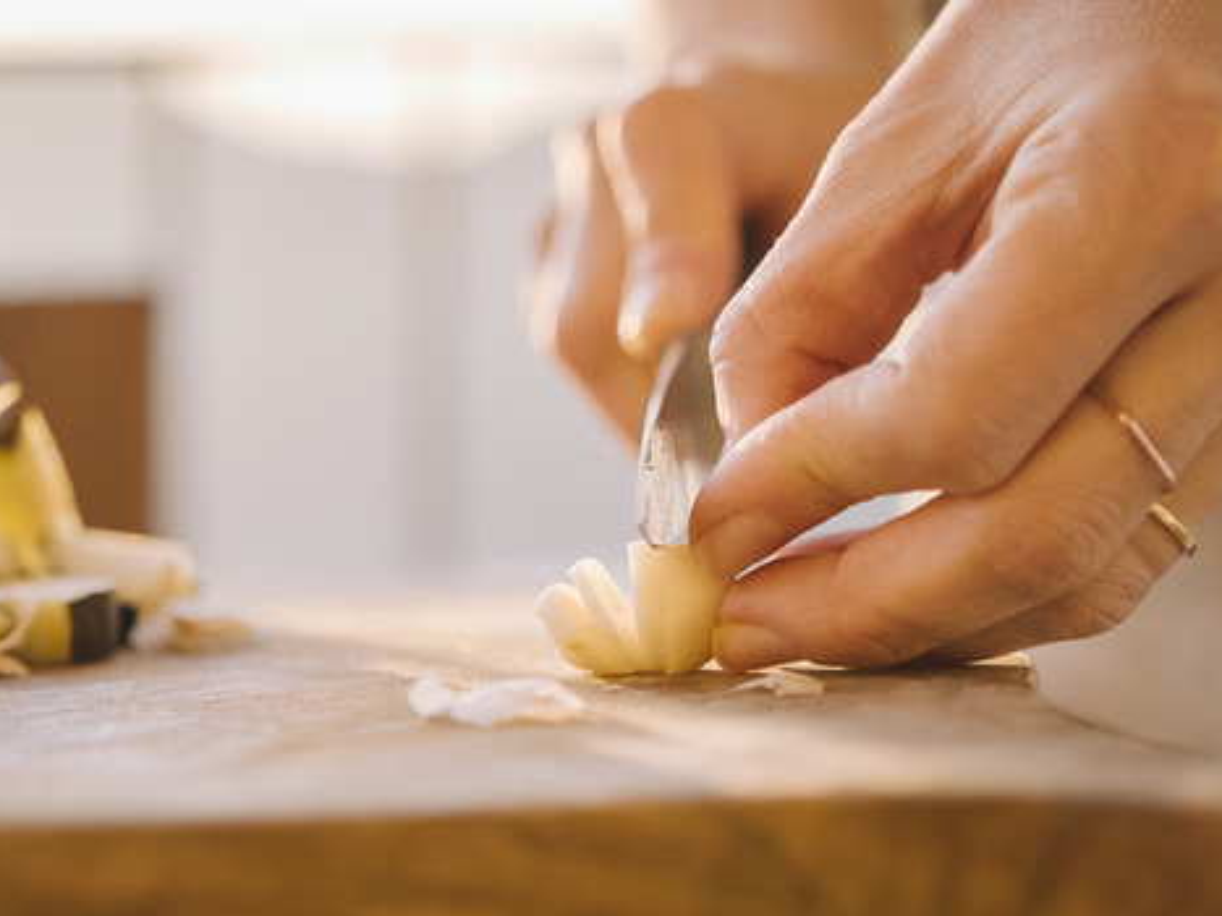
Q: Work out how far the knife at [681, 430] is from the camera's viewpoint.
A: 33.5 cm
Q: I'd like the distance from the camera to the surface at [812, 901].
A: 21.5 cm
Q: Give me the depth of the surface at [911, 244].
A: 27.7 cm
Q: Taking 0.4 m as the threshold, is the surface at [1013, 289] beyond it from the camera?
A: no
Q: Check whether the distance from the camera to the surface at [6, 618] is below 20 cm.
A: no
